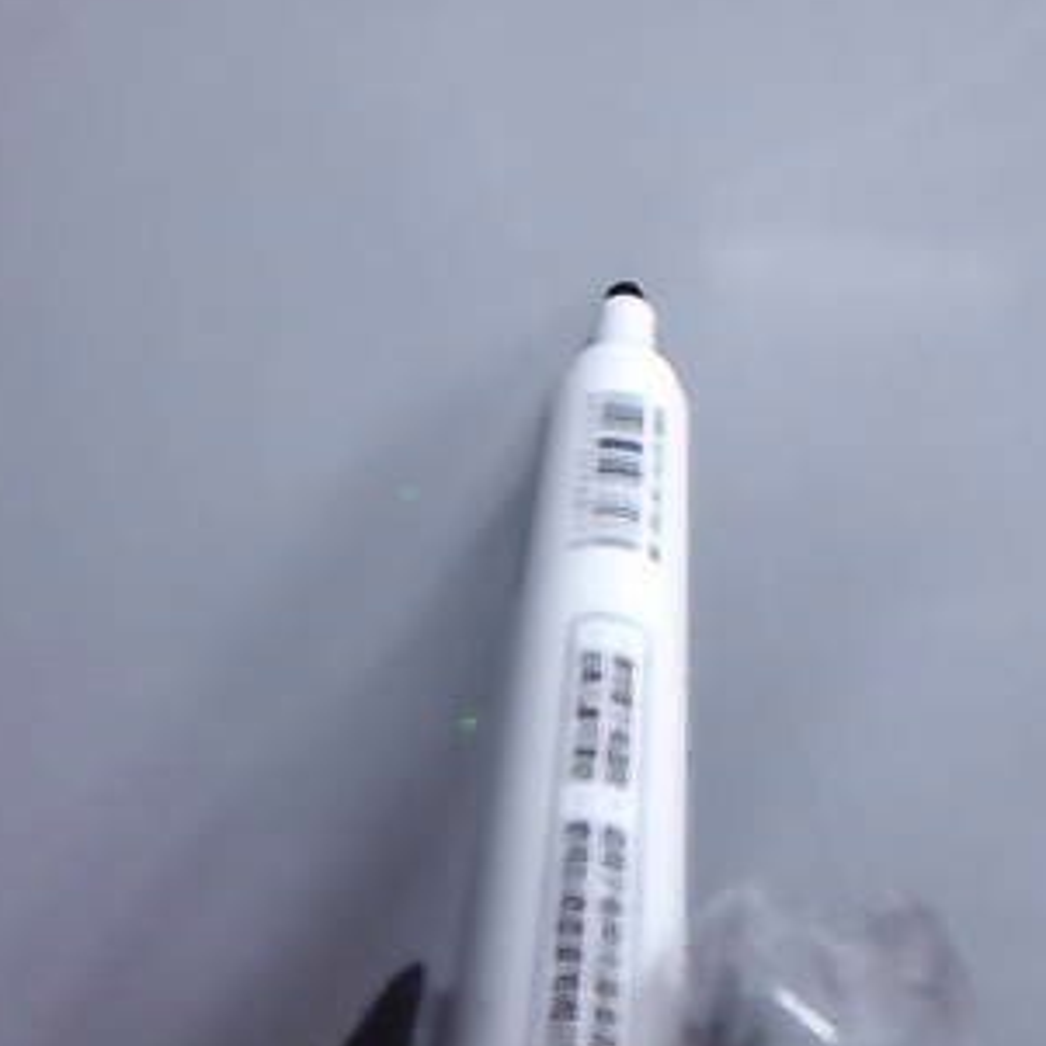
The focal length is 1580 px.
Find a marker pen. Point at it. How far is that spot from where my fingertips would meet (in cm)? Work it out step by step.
Where the fingertips would meet: at (570, 999), depth ≈ 9.6 cm
Marker pen: at (589, 773), depth ≈ 11.4 cm
Forward = object depth − fingertip depth = 11.4 − 9.6 = 1.8 cm
Right of the fingertips ≈ 0.0 cm
Down from the fingertips ≈ -0.9 cm
Straight-line distance = √(forward² + right² + down²) = √(1.8² + 0.0² + (-0.9)²) = 2.0 cm
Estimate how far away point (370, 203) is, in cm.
16.9
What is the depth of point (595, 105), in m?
0.169
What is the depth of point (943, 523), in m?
0.172
